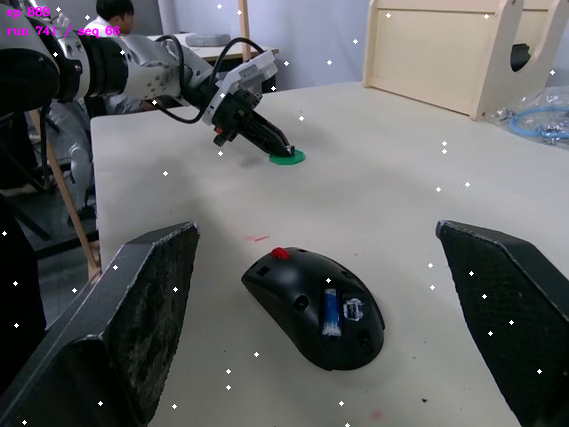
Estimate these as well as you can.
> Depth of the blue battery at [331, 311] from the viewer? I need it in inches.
8.2 inches
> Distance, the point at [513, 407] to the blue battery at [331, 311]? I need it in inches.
5.6 inches
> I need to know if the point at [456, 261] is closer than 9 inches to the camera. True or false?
True
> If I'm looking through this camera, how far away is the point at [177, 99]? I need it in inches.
17.5 inches
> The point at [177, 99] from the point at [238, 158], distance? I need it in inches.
4.2 inches
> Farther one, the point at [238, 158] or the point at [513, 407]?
The point at [238, 158]
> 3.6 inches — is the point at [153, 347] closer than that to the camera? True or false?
True
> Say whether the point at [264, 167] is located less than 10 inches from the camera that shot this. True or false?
False
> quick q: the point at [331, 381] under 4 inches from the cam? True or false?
False
